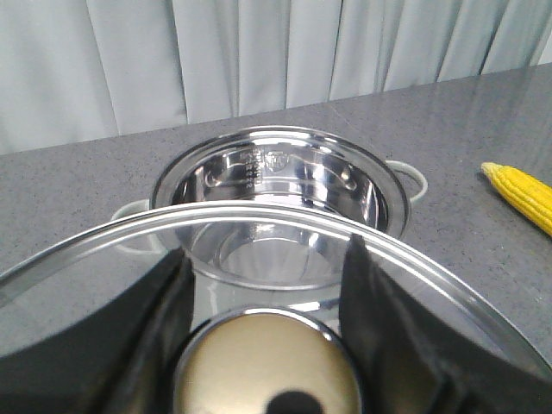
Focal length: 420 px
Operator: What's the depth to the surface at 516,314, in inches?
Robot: Depth: 17.6in.
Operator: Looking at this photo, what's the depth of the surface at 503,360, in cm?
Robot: Estimated at 7.5cm.
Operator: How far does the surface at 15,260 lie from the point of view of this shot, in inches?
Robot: Its depth is about 19.5in.
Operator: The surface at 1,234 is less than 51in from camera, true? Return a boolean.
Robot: true
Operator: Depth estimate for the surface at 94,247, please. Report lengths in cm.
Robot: Estimated at 16.9cm.
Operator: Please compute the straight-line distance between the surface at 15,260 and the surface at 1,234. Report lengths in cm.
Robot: 5.8cm or so.
